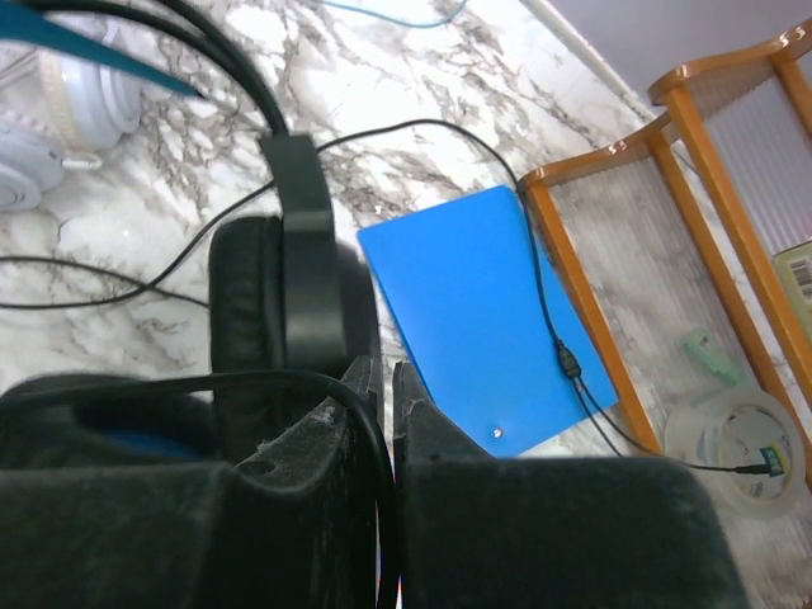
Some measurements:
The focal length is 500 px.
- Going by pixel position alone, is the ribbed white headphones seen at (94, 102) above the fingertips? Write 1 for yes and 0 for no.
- 1
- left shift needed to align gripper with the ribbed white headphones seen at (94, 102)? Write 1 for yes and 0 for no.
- 1
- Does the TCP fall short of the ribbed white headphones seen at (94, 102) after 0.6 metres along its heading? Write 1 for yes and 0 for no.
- 0
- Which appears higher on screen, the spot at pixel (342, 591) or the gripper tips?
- the gripper tips
